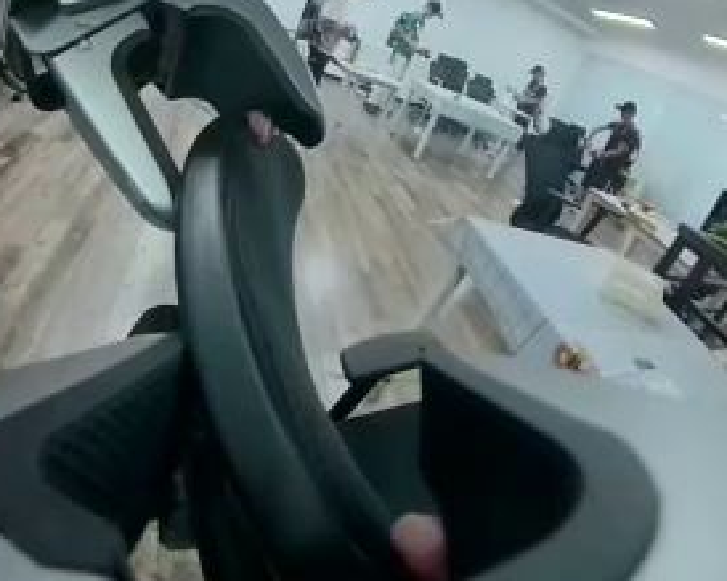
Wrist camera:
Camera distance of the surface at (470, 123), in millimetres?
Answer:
4010
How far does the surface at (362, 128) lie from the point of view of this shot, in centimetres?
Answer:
416.3
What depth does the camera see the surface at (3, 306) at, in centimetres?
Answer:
106.1
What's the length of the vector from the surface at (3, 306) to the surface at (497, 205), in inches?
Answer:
156.3
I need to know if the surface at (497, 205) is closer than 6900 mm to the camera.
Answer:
Yes.
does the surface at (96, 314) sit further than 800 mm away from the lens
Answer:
Yes.
